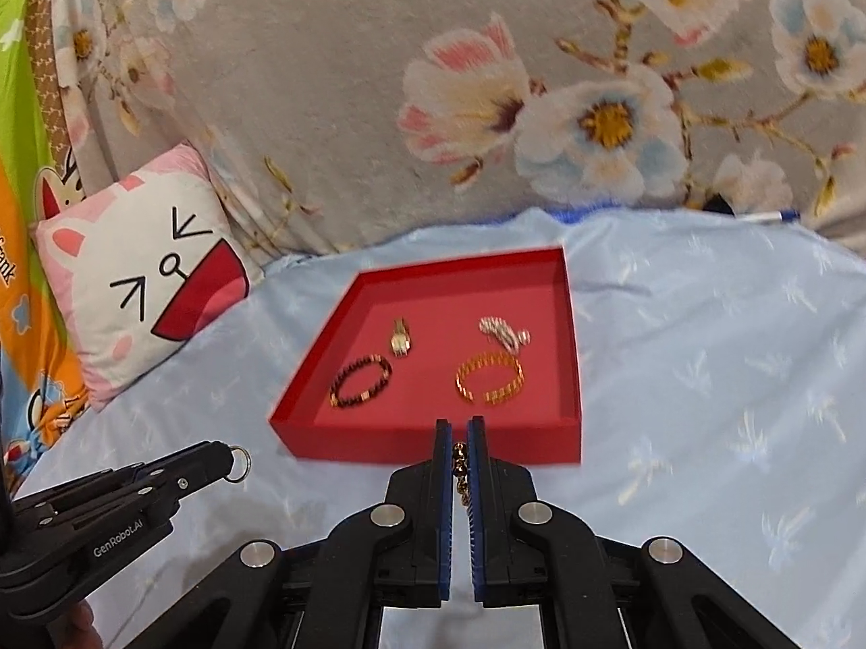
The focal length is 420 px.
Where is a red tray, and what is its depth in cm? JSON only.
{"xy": [444, 298], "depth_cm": 49.0}
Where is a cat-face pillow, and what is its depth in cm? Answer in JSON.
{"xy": [144, 262], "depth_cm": 49.1}
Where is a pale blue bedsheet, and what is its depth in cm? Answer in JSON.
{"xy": [778, 413], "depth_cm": 25.5}
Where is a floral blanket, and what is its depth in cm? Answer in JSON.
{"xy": [376, 57], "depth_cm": 42.5}
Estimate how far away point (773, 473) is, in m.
0.22
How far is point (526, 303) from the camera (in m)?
0.45
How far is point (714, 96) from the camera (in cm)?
37.2
